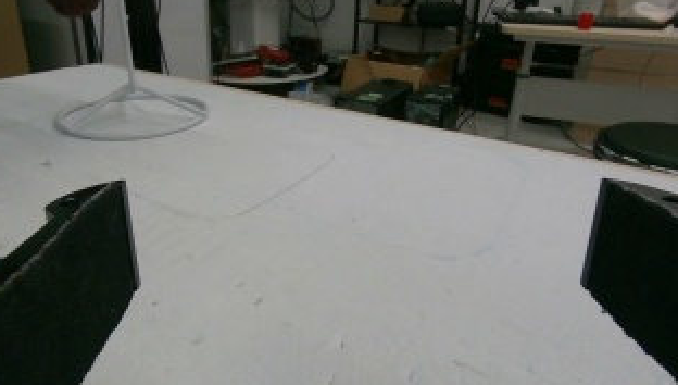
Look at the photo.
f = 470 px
The image puts the spot at pixel 283,362 at a depth of 6.8in.
The image puts the spot at pixel 474,125 at a depth of 101.2in.
The image puts the spot at pixel 203,216 at a depth of 10.5in.
The image puts the spot at pixel 570,259 at a depth of 9.7in.
The image puts the spot at pixel 531,375 at a depth of 6.9in.
